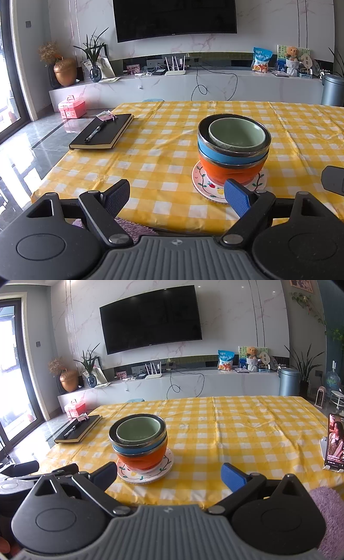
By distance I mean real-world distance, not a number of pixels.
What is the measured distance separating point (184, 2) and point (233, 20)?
45.9 cm

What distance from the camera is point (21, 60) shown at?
158.2 centimetres

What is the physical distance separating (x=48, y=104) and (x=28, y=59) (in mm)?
670

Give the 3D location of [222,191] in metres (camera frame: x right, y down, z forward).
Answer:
(0.085, 0.086, 0.313)

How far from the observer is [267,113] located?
0.595m

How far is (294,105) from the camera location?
64.1 cm

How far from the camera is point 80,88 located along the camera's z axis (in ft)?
6.180

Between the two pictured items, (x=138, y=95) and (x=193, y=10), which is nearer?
(x=193, y=10)

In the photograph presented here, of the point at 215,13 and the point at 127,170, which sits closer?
the point at 127,170

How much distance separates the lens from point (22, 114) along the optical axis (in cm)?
187.4

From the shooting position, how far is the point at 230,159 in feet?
0.857

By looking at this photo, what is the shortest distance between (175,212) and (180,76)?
1.493 metres

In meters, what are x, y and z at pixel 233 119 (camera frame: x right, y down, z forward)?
(0.107, -0.035, 0.326)

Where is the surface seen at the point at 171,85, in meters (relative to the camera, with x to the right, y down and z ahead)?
(-0.009, -0.485, 1.688)

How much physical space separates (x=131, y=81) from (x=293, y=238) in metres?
1.838

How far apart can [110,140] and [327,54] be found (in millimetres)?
2160

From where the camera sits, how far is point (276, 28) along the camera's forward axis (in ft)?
4.644

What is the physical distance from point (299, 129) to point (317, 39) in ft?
5.506

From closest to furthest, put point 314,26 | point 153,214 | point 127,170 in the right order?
1. point 153,214
2. point 127,170
3. point 314,26

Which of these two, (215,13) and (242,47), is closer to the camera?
(215,13)

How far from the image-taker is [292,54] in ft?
4.627

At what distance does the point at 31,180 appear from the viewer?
103.6 cm

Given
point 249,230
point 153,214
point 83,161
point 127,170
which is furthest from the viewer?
point 83,161
